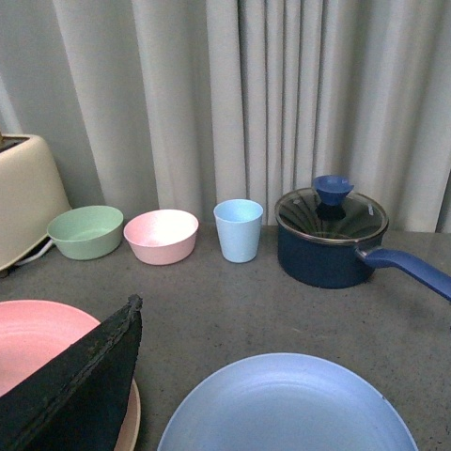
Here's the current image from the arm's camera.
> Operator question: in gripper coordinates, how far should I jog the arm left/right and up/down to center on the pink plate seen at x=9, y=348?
left 28.8 centimetres; down 24.7 centimetres
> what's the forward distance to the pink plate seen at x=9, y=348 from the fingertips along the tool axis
approximately 21.1 centimetres
